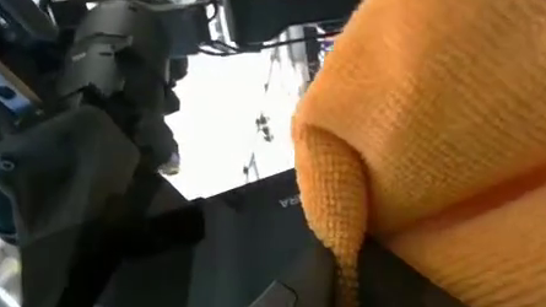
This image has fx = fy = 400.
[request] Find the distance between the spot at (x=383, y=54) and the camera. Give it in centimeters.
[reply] About 8.6 centimeters
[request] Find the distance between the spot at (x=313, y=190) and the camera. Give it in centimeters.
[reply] About 8.9 centimeters
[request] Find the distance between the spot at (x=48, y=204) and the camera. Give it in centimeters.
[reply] About 14.8 centimeters
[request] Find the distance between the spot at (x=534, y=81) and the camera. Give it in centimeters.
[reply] About 7.5 centimeters
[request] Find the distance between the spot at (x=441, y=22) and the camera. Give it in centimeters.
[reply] About 7.9 centimeters
